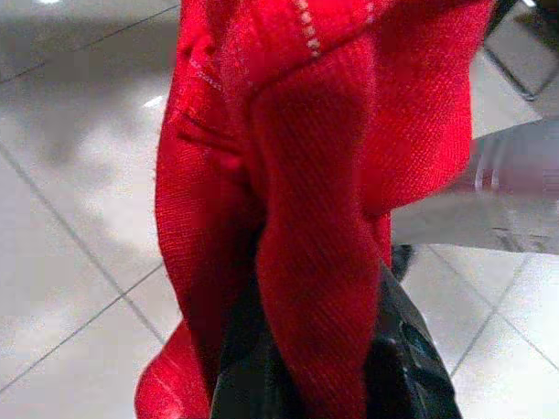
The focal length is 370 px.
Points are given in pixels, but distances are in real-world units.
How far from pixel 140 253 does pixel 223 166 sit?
0.692 metres

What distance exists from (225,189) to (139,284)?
26.37 inches

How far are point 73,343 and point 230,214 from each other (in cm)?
68.6

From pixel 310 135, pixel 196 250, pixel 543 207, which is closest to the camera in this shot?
pixel 310 135

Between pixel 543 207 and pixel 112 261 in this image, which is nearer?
pixel 543 207

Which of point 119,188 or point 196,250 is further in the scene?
point 119,188

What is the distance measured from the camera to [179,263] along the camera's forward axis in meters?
0.081

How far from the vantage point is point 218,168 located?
8.1 cm

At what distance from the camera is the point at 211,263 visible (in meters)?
0.082

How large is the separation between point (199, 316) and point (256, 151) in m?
0.042

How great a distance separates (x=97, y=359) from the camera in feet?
2.059

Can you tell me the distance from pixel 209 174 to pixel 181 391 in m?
0.067

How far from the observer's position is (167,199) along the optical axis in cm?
8.1

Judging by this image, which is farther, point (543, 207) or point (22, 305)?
point (22, 305)

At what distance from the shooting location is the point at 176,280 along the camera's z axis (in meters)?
0.082

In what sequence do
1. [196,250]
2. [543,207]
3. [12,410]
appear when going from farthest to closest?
[12,410], [543,207], [196,250]

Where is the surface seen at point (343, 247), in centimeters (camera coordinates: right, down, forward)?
(1.0, 0.6, 5.5)

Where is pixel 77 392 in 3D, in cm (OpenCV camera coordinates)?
(-33.7, 30.6, 60.3)

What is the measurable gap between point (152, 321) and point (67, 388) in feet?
0.541

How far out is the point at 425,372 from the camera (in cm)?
5.8

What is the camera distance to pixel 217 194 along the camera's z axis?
0.081 metres

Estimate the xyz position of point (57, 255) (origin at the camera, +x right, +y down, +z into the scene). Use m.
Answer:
(-0.414, 0.087, 0.679)

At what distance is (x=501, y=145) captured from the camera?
0.836 feet
